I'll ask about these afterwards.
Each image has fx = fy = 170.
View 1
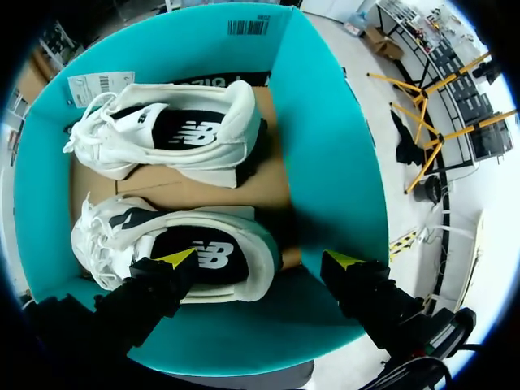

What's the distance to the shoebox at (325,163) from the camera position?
about 13 centimeters
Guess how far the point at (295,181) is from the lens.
about 20 centimeters
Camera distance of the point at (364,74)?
about 126 centimeters
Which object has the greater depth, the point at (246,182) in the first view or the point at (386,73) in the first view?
the point at (386,73) in the first view
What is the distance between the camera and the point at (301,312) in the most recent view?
about 12 centimeters
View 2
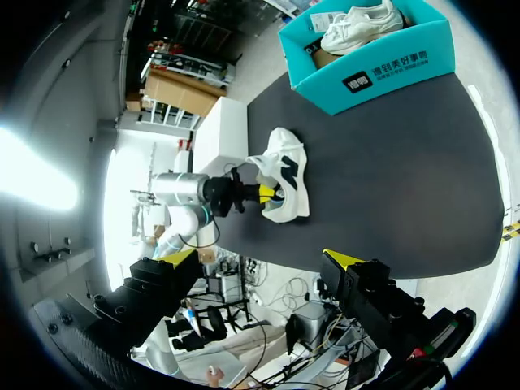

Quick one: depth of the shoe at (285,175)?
about 44 centimeters
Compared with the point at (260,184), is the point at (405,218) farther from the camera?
no
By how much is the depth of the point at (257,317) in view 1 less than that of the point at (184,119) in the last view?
450 centimeters
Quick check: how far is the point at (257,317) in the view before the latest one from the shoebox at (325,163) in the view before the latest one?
about 14 centimeters
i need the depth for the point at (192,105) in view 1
about 16 centimeters
